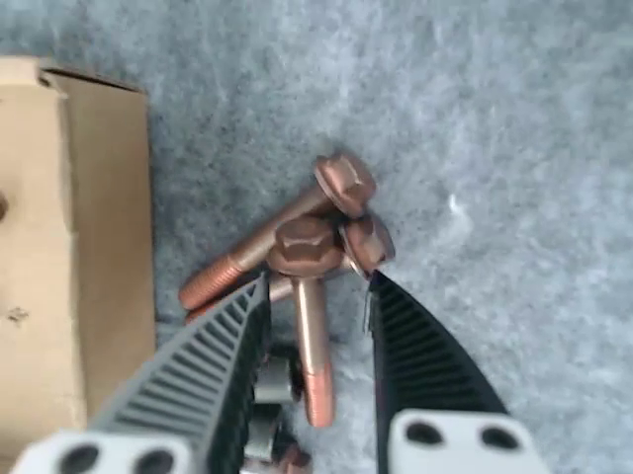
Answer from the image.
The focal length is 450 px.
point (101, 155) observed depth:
0.121 m
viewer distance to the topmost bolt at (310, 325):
0.135 m
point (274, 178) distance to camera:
0.137 m
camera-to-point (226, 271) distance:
0.140 m
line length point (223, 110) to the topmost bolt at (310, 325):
0.069 m
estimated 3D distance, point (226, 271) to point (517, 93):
0.097 m
